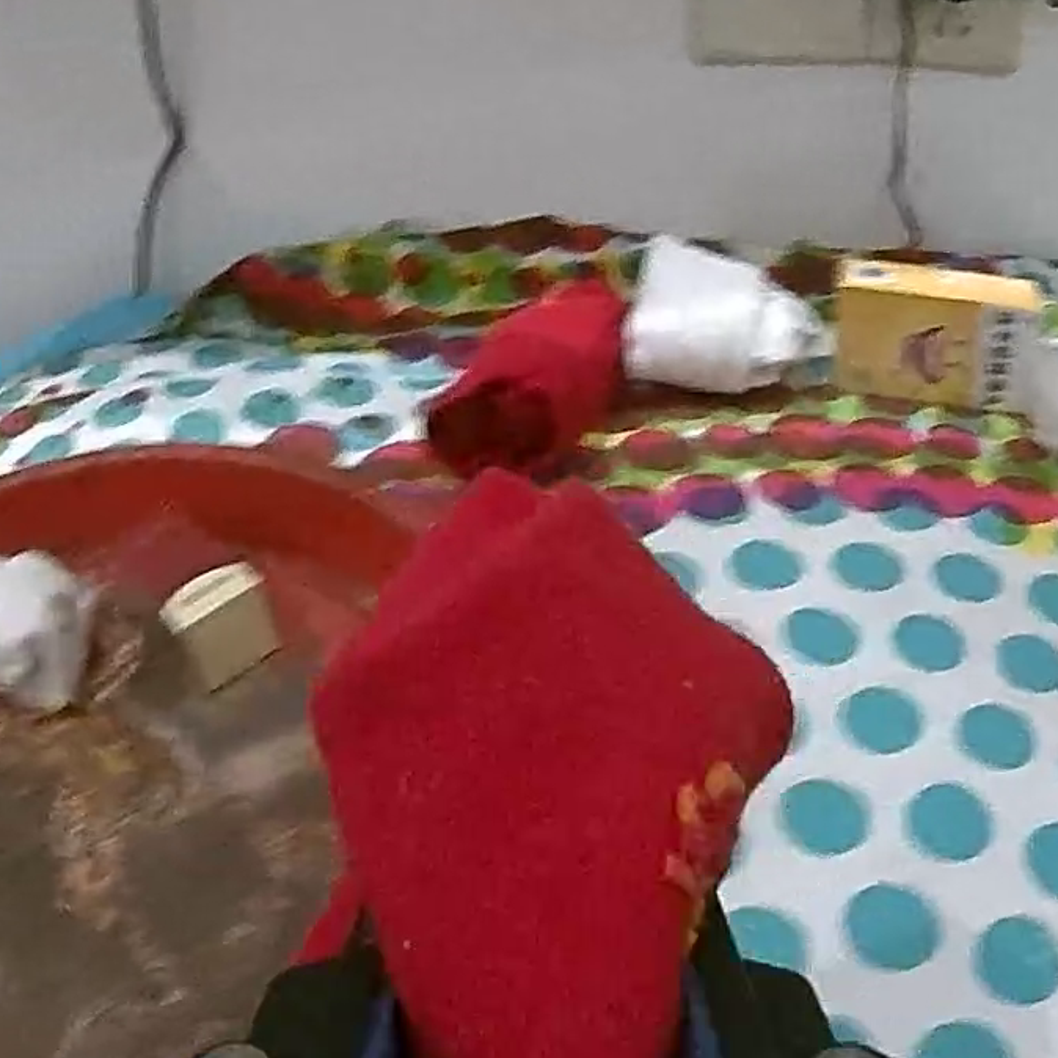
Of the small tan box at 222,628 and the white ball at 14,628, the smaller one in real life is the small tan box.
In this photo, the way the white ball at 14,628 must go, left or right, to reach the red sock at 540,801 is right.
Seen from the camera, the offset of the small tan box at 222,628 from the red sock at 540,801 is 9.5 cm to the left, 1.6 cm up and 18.3 cm forward.
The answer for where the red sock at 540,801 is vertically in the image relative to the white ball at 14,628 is down.
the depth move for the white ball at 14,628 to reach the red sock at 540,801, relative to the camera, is closer
